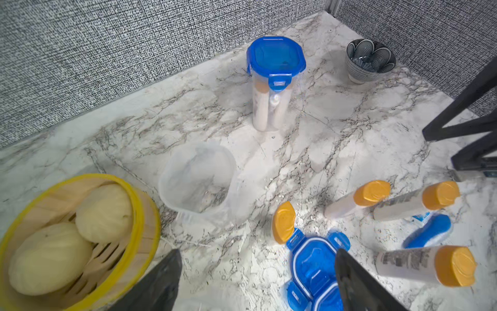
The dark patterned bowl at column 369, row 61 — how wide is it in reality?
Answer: about 12.1cm
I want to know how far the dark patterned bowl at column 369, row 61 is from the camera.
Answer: about 44.3cm
